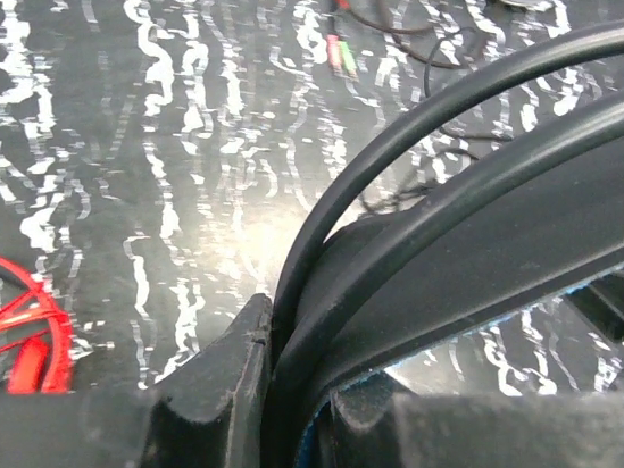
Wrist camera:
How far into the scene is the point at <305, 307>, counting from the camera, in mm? approximately 112mm
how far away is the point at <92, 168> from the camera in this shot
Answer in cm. approximately 48.7cm
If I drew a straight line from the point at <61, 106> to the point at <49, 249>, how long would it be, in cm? approximately 14.5cm
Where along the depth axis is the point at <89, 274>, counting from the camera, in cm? approximately 47.4cm
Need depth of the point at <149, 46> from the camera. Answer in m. approximately 0.513m
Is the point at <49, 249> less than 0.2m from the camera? nope
